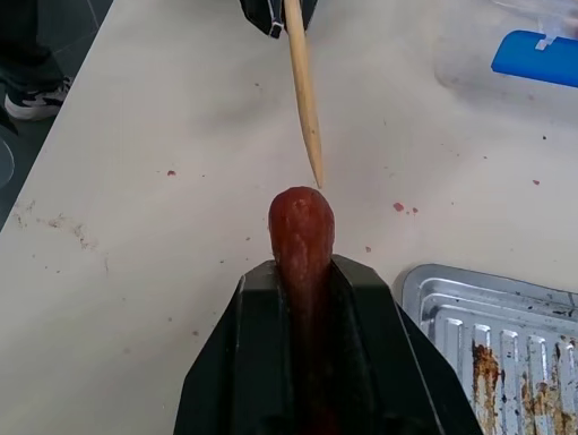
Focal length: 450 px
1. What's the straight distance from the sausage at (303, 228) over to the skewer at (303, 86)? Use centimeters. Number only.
5.9
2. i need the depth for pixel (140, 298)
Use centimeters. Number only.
17.7
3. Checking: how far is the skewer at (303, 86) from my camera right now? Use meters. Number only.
0.129
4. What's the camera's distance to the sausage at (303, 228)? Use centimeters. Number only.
8.5
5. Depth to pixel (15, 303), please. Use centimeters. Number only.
17.2
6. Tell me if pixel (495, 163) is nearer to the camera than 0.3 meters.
Yes
